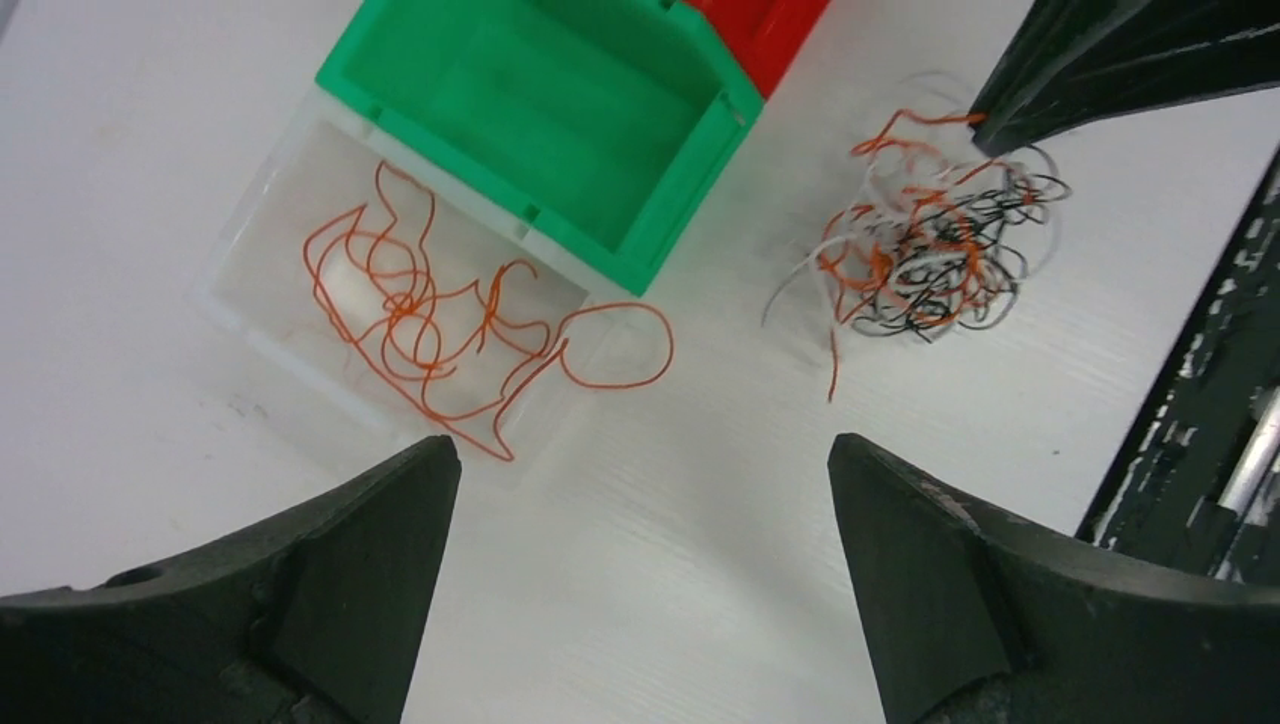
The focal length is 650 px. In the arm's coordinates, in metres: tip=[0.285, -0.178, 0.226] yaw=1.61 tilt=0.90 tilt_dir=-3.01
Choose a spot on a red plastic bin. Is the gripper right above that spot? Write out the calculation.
Red plastic bin: pixel (779, 30)
Where the gripper would land: (691, 403)
Error right in the picture ≈ 0.048 m
Error up in the picture ≈ 0.185 m
Picture right, in the arm's axes = (cos(yaw), sin(yaw)) = (cos(1.61), sin(1.61)) = (-0.039, 0.999)
Picture up, in the arm's axes = (-sin(yaw), cos(yaw)) = (-0.999, -0.039)
Move = error right × picture right + error up × picture up = 0.048 × (-0.039, 0.999) + 0.185 × (-0.999, -0.039) = (-0.187, 0.041) m
New position = tip + move = (0.285, -0.178) + (-0.187, 0.041) = (0.098, -0.137) m
Distance to move = √((-0.187)² + 0.041²) = 0.191 m
Lined up (within 0.02 m)? 0.191 ≥ 0.02, so no
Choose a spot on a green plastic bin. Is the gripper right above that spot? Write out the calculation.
Green plastic bin: pixel (580, 104)
Where the gripper would land: (691, 403)
Error right in the picture ≈ -0.061 m
Error up in the picture ≈ 0.171 m
Picture right, in the arm's axes = (cos(yaw), sin(yaw)) = (cos(1.61), sin(1.61)) = (-0.039, 0.999)
Picture up, in the arm's axes = (-sin(yaw), cos(yaw)) = (-0.999, -0.039)
Move = error right × picture right + error up × picture up = -0.061 × (-0.039, 0.999) + 0.171 × (-0.999, -0.039) = (-0.168, -0.068) m
New position = tip + move = (0.285, -0.178) + (-0.168, -0.068) = (0.117, -0.246) m
Distance to move = √((-0.168)² + (-0.068)²) = 0.181 m
Lined up (within 0.02 m)? 0.181 ≥ 0.02, so no
